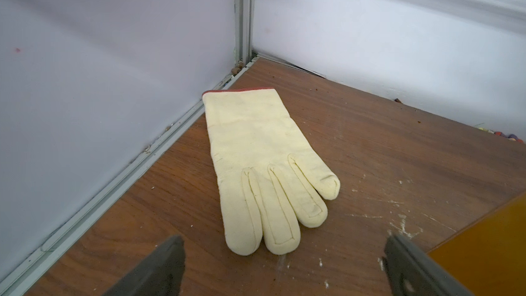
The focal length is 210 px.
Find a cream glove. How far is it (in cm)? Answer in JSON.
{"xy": [255, 152], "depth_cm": 27.6}
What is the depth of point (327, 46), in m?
0.452
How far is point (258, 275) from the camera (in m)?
0.195
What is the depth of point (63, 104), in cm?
21.5
